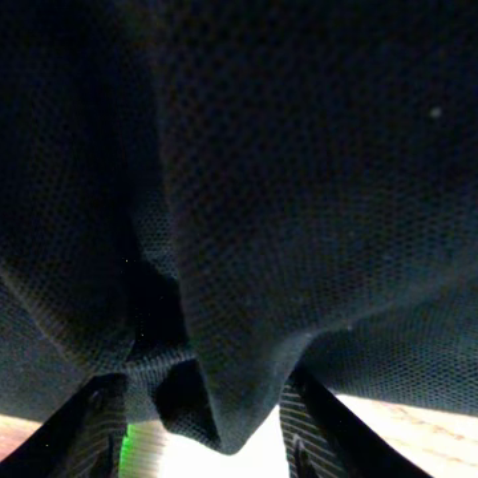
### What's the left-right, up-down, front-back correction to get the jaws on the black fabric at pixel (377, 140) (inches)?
right: 0.9, up: 2.4, back: 0.7

